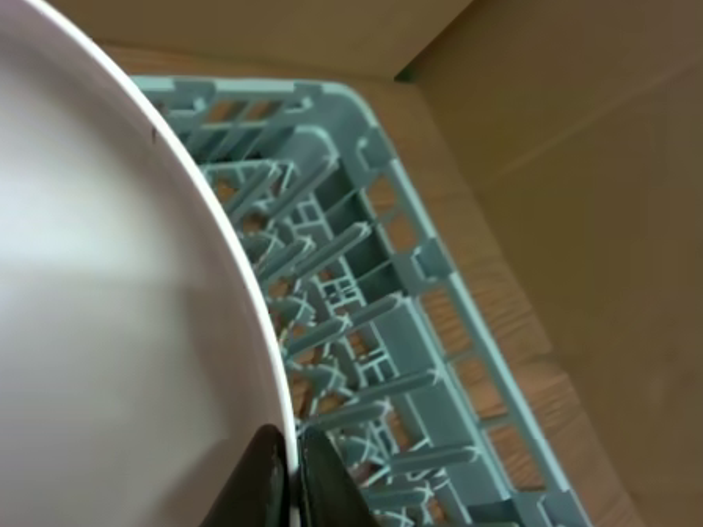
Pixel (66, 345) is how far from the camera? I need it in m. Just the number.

0.115

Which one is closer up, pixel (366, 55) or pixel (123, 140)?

pixel (123, 140)

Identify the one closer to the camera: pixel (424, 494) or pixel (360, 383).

pixel (424, 494)

